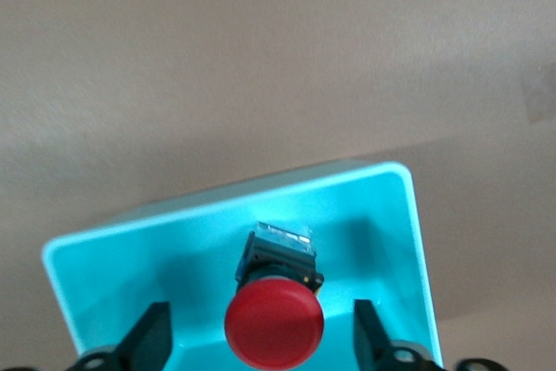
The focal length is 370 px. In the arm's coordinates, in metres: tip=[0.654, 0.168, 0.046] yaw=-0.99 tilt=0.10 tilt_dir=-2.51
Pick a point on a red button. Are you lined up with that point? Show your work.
Red button: pixel (273, 324)
Spot straight below the gripper: (263, 314)
Offset right in the picture ~ 0.006 m
Offset up in the picture ~ 0.011 m, after correcting for the viewing angle (in raw pixels, the point is below the landing spot)
Picture right, in the arm's axes = (cos(yaw), sin(yaw)) = (cos(-0.99), sin(-0.99)) = (0.549, -0.836)
Picture up, in the arm's axes = (-sin(yaw), cos(yaw)) = (0.836, 0.549)
Move = offset right * picture right + offset up * picture up = 0.006 * (0.549, -0.836) + 0.011 * (0.836, 0.549) = (0.012, 0.001) m
Goal = tip + move = (0.654, 0.168) + (0.012, 0.001) = (0.666, 0.169) m
Distance to move = sqrt(0.012**2 + 0.001**2) = 0.012 m
Lined up (within 0.02 m)? 0.012 < 0.02, so yes
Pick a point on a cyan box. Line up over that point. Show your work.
Cyan box: pixel (380, 226)
Spot straight below the gripper: (263, 314)
Offset right in the picture ~ 0.059 m
Offset up in the picture ~ 0.027 m
Picture right, in the arm's axes = (cos(yaw), sin(yaw)) = (cos(-0.99), sin(-0.99)) = (0.549, -0.836)
Picture up, in the arm's axes = (-sin(yaw), cos(yaw)) = (0.836, 0.549)
Move = offset right * picture right + offset up * picture up = 0.059 * (0.549, -0.836) + 0.027 * (0.836, 0.549) = (0.055, -0.035) m
Goal = tip + move = (0.654, 0.168) + (0.055, -0.035) = (0.709, 0.133) m
Distance to move = sqrt(0.055**2 + (-0.035)**2) = 0.065 m
Lined up to begin with (within 0.02 m)? 0.065 >= 0.02, so no
